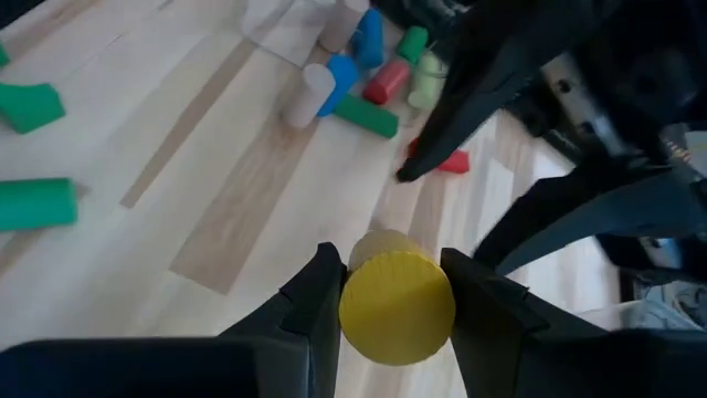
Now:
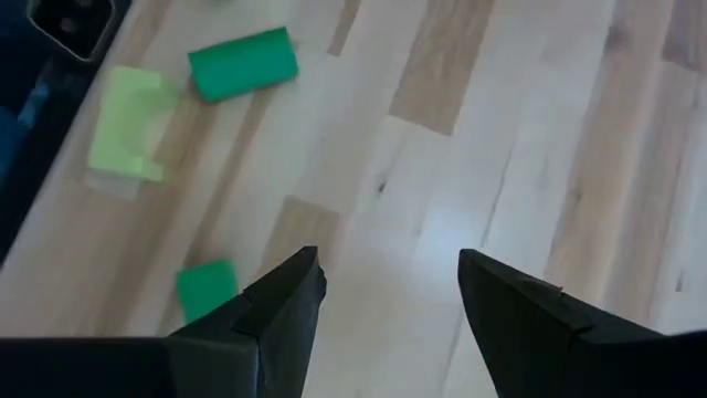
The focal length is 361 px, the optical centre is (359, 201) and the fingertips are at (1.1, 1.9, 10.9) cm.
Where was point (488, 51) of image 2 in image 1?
[274, 224]
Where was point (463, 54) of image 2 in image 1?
[251, 224]
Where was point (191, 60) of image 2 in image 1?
out of view
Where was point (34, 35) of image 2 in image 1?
out of view
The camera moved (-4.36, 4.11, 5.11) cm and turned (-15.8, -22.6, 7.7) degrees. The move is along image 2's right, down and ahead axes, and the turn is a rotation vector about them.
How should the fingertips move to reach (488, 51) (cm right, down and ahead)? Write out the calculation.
Match in image 1: (274, 224)
Lens distortion: small
Without the rotation = (274, 224) rotated by (15.8, 22.6, -7.7) degrees = (416, 124)
Parallax in y = 124 - 51 = 73 px
Pixels from centre = 124 - 201 = -77 px
Depth = (focal length * move down - pixels from centre * move ahead) / parallax = (361 * 4.11 - (-77) * 5.11) / 73 = (1483.71 - (-393.47)) / 73 = 1877.18 / 73 = 25.7 cm
Right of the camera ~ 9.3 cm
Down from the camera ~ -10.8 cm
From the fingertips = (right, down, depth) - fingertips = (9.3, -10.8, 25.7) - (1.1, 1.9, 10.9) = (8.2, -12.7, 14.8) cm
Would closing now pinch that exact spot? no
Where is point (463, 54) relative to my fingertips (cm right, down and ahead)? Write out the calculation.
Match in image 1: (251, 224)
Lens distortion: small
Without the rotation = (251, 224) rotated by (15.8, 22.6, -7.7) degrees = (394, 128)
Parallax in y = 128 - 54 = 74 px
Pixels from centre = 128 - 201 = -73 px
Depth = (focal length * move down - pixels from centre * move ahead) / parallax = (361 * 4.11 - (-73) * 5.11) / 74 = (1483.71 - (-373.03)) / 74 = 1856.74 / 74 = 25.1 cm
Right of the camera ~ 7.3 cm
Down from the camera ~ -10.3 cm
From the fingertips = (right, down, depth) - fingertips = (7.3, -10.3, 25.1) - (1.1, 1.9, 10.9) = (6.2, -12.2, 14.2) cm
Would closing now pinch that exact spot? no
